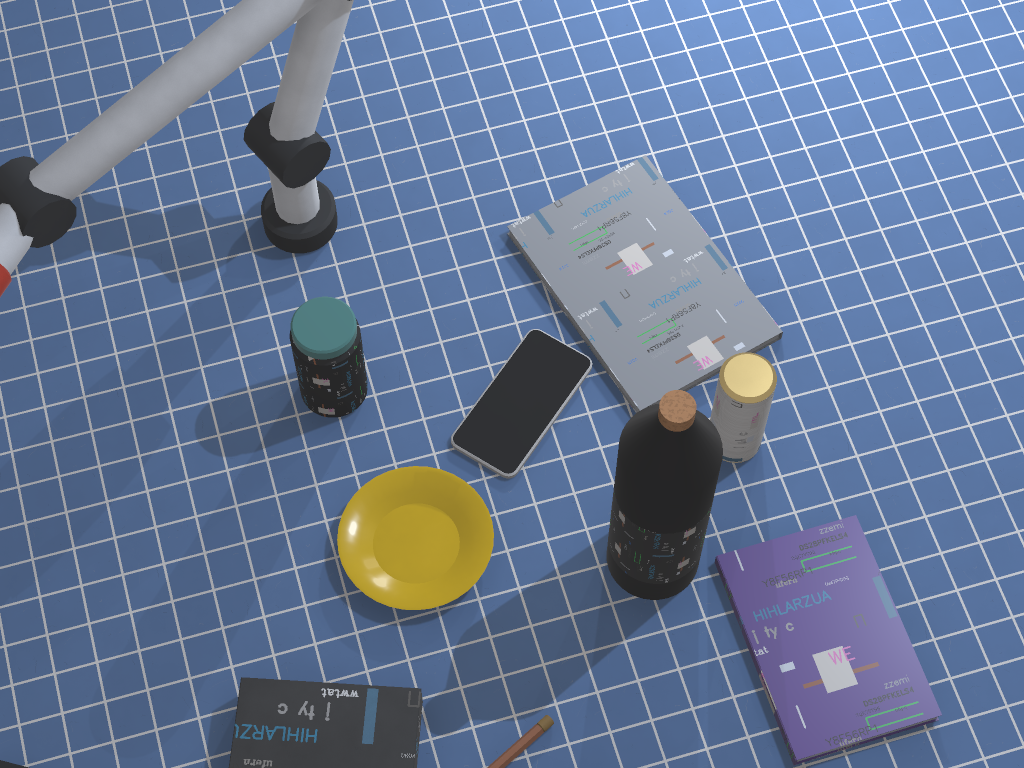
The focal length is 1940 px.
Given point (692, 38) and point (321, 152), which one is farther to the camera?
point (692, 38)

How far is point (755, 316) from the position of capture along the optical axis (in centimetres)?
195.0

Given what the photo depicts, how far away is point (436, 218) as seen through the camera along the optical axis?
6.631 feet

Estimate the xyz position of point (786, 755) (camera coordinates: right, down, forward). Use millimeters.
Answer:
(248, 335, 1753)

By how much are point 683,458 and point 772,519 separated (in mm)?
295

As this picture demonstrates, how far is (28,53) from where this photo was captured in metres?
2.120

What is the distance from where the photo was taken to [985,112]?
2.085m

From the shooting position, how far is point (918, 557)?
1.843 metres

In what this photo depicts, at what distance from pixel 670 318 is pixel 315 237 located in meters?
0.370

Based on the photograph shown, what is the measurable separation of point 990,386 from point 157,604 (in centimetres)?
84.0

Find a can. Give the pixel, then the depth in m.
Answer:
[743, 404], 1.777 m

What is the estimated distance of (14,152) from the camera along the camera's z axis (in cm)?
205.9

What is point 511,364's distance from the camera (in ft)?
6.335

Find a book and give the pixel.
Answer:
(826, 639)

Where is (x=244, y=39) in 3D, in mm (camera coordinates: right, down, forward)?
(-239, -307, 1734)

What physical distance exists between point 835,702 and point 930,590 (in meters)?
0.154

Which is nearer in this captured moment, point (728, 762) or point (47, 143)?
point (728, 762)

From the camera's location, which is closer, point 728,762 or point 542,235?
point 728,762

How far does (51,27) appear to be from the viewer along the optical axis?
213.7 centimetres
